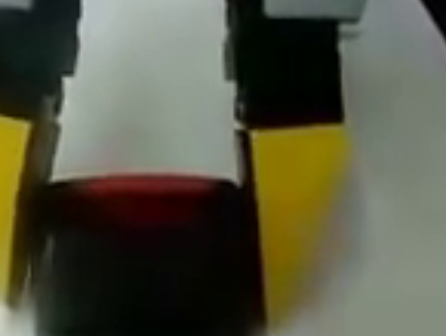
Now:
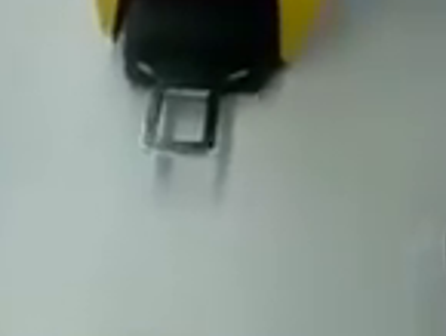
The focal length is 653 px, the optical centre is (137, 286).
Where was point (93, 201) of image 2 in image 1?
out of view
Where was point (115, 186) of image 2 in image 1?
out of view
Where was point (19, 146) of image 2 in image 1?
out of view
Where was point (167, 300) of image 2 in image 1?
out of view
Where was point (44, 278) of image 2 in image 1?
out of view
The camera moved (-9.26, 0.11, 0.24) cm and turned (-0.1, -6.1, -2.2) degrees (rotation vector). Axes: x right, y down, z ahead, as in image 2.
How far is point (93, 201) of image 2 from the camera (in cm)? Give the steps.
Match in image 1: out of view, so can't triangulate
Depth by eye ≈ 19.1 cm
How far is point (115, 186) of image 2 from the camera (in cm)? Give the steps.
Match in image 1: out of view, so can't triangulate
Depth by eye ≈ 19.4 cm
